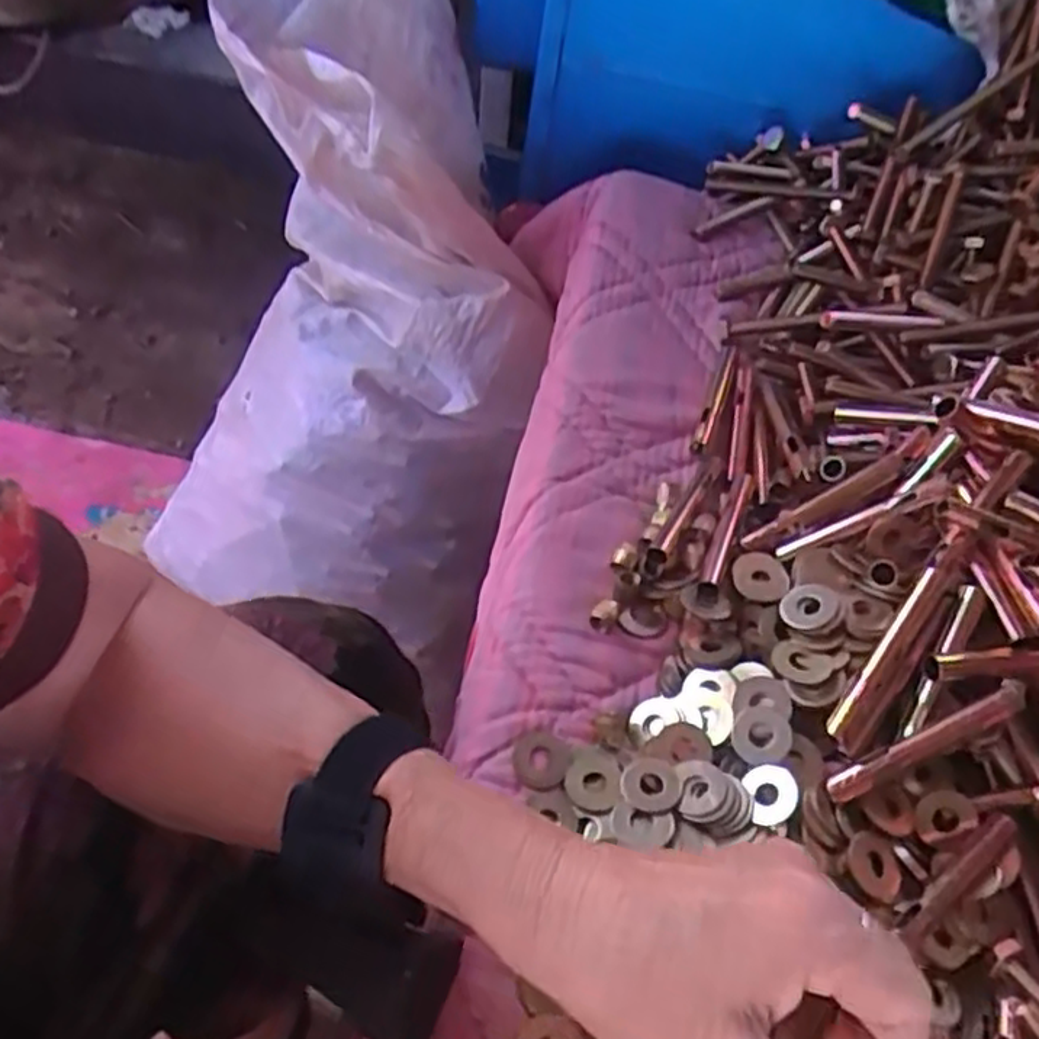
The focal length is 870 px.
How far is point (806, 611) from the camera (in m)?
0.39
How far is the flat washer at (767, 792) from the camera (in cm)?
35.9
